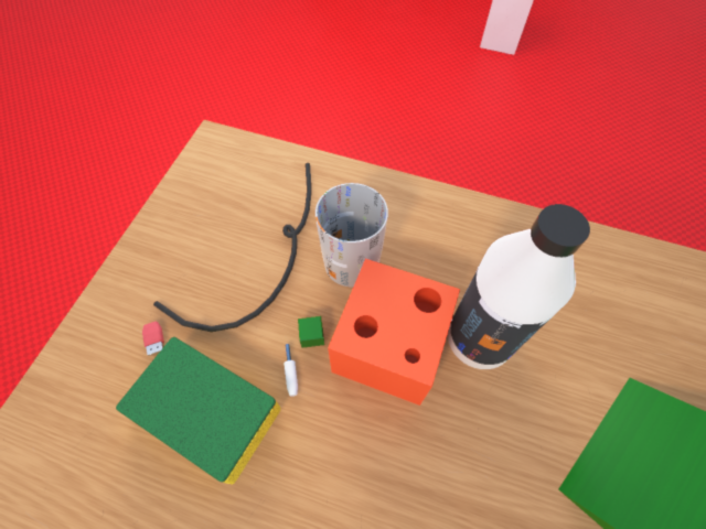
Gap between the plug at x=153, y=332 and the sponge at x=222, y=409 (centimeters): 1.5
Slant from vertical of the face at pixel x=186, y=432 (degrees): 90
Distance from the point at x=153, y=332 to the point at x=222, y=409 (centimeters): 11.7
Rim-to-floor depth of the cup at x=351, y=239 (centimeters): 8.9
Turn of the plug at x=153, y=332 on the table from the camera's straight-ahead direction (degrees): 21
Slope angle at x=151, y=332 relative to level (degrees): 2
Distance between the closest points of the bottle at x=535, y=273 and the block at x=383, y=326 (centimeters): 0.5
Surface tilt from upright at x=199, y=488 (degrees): 90
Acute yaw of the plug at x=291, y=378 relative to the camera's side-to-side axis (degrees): 79
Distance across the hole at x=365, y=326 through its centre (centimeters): 2.0
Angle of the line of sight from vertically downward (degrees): 29
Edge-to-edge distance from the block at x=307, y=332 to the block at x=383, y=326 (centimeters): 1.6
